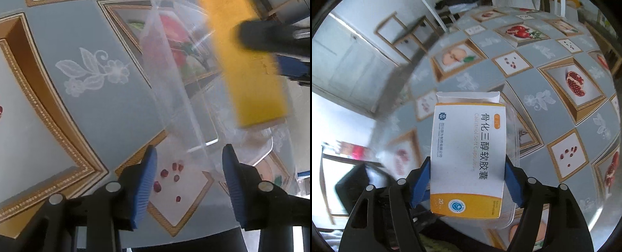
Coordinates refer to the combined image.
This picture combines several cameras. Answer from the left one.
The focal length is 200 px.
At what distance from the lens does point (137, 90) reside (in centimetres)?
16.2

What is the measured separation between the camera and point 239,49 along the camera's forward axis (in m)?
0.109

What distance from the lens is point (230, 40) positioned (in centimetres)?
11.2

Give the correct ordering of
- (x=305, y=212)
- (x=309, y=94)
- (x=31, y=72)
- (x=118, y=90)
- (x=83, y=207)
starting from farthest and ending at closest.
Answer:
(x=309, y=94) → (x=118, y=90) → (x=31, y=72) → (x=83, y=207) → (x=305, y=212)

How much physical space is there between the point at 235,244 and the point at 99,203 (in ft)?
0.825

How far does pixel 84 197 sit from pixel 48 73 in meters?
0.086

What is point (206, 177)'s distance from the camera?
0.579ft

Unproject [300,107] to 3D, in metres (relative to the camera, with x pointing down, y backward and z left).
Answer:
(-0.128, -1.365, -1.239)

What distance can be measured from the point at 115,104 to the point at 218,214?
0.449 ft

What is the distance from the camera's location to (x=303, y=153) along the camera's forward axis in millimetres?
1293

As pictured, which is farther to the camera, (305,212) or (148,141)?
(148,141)

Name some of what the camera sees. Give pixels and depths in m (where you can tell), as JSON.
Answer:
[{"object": "clear plastic container", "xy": [190, 90]}, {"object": "carton", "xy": [246, 82], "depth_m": 0.113}, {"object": "fruit-print bench", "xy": [61, 32], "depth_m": 0.132}]

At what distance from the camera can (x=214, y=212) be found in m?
0.168

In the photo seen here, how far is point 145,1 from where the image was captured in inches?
8.14

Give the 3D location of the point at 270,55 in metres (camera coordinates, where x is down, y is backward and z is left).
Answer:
(-0.043, -0.103, -0.071)

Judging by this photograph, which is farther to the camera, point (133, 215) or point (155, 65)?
point (155, 65)

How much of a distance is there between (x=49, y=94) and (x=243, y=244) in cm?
31.8

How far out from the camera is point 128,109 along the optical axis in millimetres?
152
